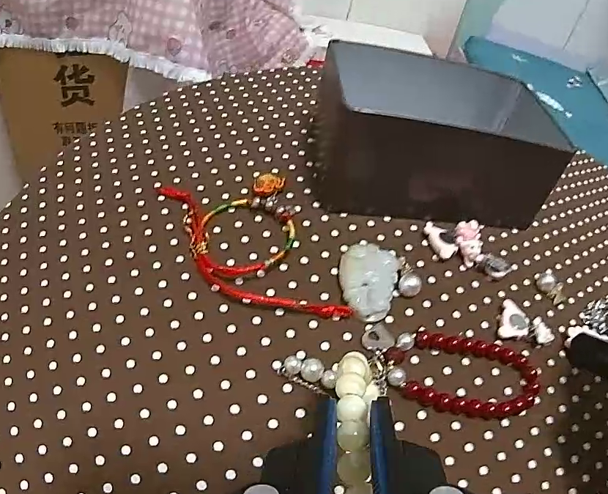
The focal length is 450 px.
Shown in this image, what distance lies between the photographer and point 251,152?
0.286m

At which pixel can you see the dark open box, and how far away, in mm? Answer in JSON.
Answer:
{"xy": [425, 170], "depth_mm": 234}

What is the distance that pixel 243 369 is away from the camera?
184 mm

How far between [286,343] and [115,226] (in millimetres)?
114

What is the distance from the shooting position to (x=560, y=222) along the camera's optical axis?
0.947 feet

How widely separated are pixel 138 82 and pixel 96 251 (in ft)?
2.290

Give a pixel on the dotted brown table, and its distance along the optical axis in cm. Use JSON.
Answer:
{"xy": [96, 338], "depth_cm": 18.3}

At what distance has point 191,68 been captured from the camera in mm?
729

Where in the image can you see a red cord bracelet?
(234, 293)

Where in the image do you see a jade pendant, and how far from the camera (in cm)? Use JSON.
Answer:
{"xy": [371, 280], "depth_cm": 21.7}

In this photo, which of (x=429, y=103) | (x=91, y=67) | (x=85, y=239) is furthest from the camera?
(x=91, y=67)

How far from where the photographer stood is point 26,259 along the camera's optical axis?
20.5 cm

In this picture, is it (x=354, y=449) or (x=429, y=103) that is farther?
(x=429, y=103)

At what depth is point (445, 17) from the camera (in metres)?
1.357

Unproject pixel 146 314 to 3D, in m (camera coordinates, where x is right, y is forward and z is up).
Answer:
(-0.073, 0.197, -0.029)

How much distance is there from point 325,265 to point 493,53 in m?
1.379

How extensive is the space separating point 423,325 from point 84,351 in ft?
0.520

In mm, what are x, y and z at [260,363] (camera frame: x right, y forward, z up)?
(-19, 186, -49)

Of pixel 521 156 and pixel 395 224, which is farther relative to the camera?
pixel 395 224

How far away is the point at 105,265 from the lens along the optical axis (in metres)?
0.211

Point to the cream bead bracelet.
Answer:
[352,382]

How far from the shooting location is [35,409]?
155mm
